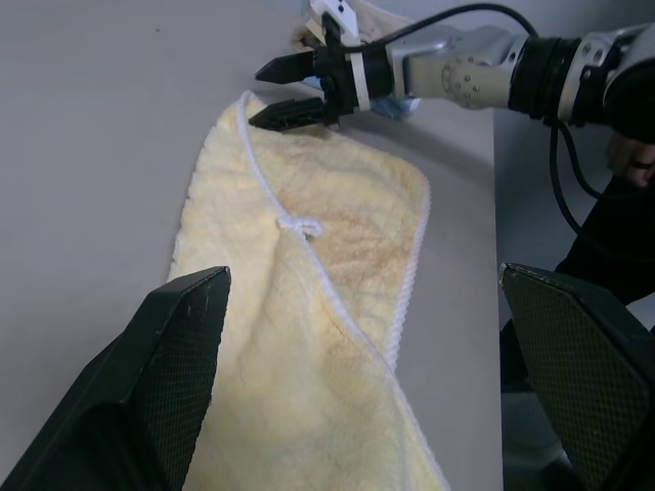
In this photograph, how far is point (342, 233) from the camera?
293 mm

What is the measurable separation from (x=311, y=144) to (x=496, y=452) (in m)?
0.295

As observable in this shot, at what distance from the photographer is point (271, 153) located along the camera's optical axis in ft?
1.183

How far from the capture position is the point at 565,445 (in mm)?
76

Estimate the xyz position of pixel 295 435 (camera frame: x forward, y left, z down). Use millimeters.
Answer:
(183, 15, 86)

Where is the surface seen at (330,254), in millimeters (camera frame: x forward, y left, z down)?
(274, -2, 4)

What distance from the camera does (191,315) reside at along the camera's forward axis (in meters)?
0.078

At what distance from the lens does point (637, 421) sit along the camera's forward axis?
0.194 feet

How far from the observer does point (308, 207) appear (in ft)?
1.012

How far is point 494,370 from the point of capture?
0.251 meters

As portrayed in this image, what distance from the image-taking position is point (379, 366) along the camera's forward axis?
0.738ft

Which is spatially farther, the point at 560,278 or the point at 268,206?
the point at 268,206

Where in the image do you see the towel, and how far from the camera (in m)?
(316, 308), 0.233 m

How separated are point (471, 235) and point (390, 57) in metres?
0.176

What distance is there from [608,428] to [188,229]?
24.4 centimetres

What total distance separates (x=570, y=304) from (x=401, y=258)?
0.738ft

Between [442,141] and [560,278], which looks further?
[442,141]

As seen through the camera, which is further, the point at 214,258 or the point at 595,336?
the point at 214,258
